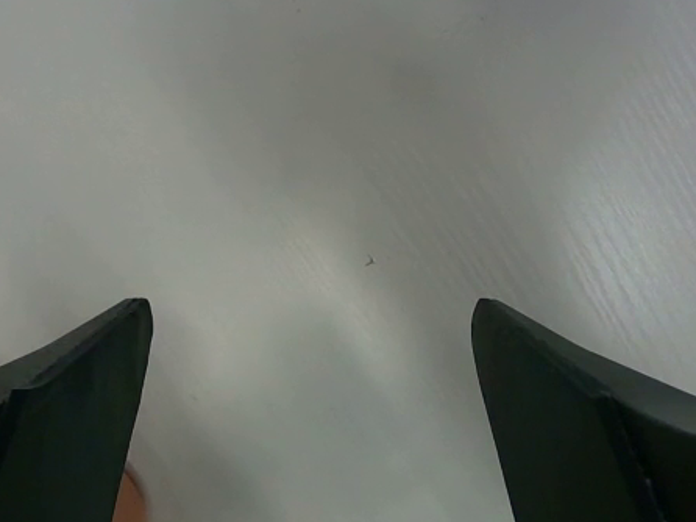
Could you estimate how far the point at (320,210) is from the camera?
roughly 0.257 meters
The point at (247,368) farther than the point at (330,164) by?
roughly 0.041 meters
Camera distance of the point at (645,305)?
roughly 0.243 meters
